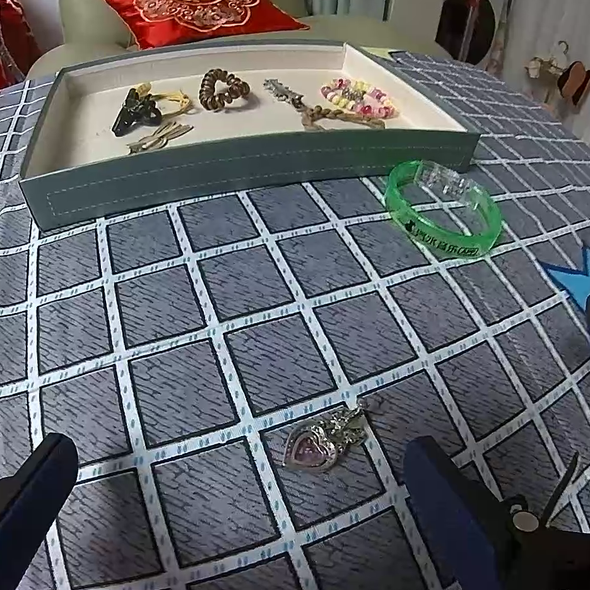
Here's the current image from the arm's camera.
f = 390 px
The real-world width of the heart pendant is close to 2 centimetres.
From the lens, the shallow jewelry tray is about 17 centimetres away.
